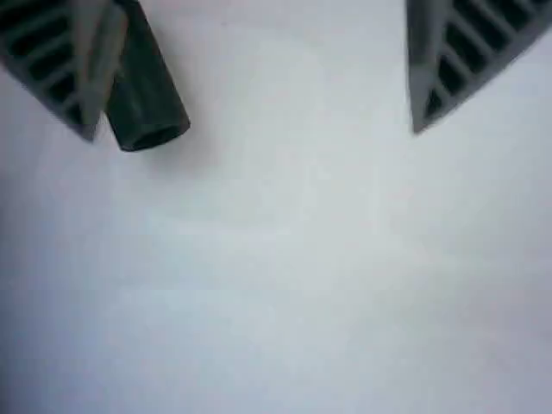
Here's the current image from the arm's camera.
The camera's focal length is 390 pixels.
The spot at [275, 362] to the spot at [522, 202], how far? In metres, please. approx. 0.16 m
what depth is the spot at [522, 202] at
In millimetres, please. approx. 217 mm
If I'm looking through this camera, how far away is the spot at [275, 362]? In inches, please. approx. 9 in
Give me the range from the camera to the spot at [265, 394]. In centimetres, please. approx. 22 cm
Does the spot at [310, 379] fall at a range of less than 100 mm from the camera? nope
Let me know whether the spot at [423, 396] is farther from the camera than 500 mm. nope
